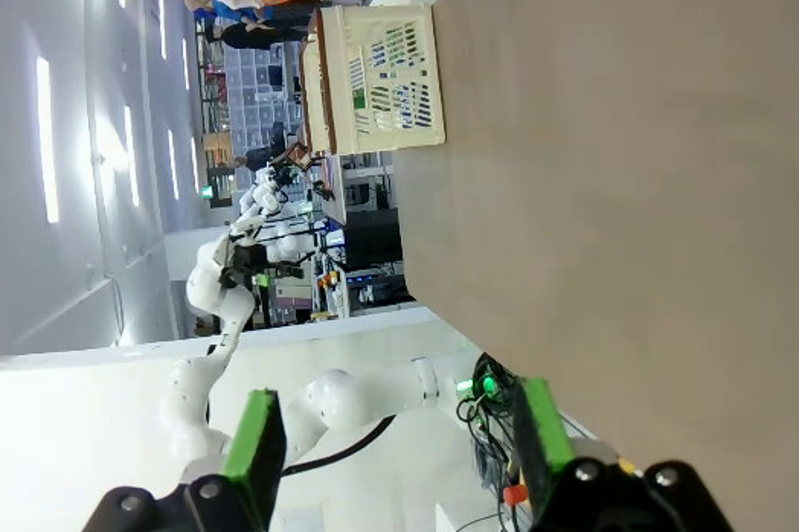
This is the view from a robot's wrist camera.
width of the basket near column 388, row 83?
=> Best guess: 179mm.
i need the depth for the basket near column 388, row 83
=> Maybe 860mm.
